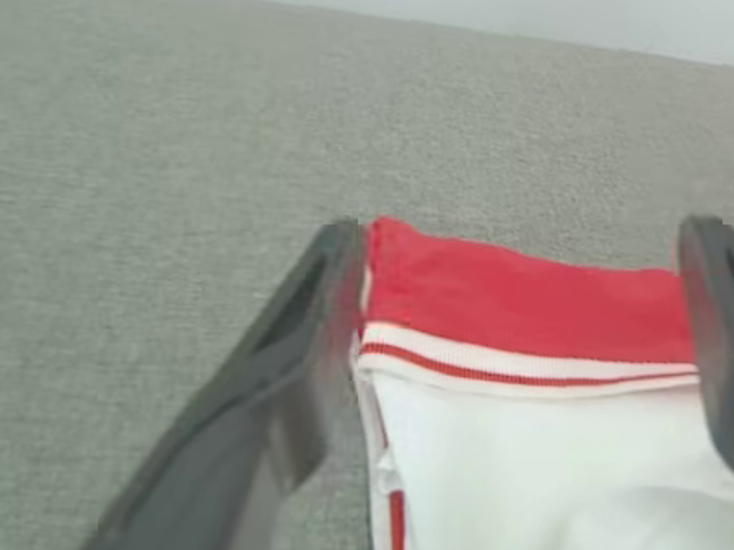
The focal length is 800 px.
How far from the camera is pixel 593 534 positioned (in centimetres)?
17.6

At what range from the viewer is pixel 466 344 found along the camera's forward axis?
0.215 metres

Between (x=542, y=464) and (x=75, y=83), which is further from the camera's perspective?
(x=75, y=83)

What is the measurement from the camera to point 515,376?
0.681 feet

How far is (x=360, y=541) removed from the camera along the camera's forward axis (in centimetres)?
18.7

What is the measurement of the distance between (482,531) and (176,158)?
16.8 cm

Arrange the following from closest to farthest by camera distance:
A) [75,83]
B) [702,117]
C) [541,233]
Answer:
[541,233] → [75,83] → [702,117]

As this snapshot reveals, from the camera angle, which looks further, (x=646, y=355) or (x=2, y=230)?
(x=2, y=230)

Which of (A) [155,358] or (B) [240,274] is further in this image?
(B) [240,274]

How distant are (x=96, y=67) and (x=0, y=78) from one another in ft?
0.110

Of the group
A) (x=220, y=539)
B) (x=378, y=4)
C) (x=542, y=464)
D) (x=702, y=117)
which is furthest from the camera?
(x=378, y=4)

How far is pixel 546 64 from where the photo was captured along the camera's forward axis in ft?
1.261

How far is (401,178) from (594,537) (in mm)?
150

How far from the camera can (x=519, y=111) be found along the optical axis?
33.4 centimetres

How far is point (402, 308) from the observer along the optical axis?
0.222 m

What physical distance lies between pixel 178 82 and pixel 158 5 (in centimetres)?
8.3

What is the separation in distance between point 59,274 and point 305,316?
0.164m

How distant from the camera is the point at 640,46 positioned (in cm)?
58.5

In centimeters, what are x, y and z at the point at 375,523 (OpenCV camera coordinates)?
(0.2, 5.7, 18.7)

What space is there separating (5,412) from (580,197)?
0.192 metres

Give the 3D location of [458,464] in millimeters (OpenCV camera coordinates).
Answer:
(22, 45, 190)

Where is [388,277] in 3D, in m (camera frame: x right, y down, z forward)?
(0.006, 0.000, 0.229)

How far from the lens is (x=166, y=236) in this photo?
0.251 metres
